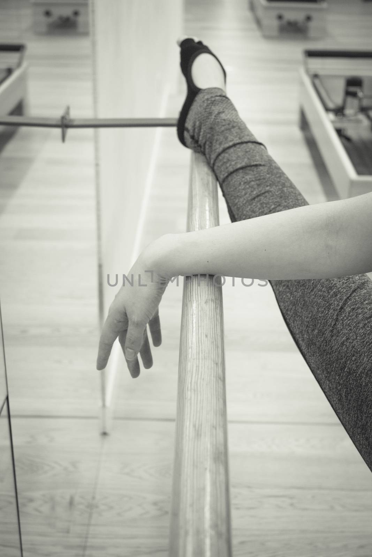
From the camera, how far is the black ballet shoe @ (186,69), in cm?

Roughly 168.6 cm.

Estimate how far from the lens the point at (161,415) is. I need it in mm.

I'd say 2263 mm.

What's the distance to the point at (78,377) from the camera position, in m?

Close to 2.296 m.

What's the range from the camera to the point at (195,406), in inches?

Its depth is about 34.4 in.

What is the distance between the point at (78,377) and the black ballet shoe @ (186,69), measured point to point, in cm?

Around 95.5 cm, point to point.

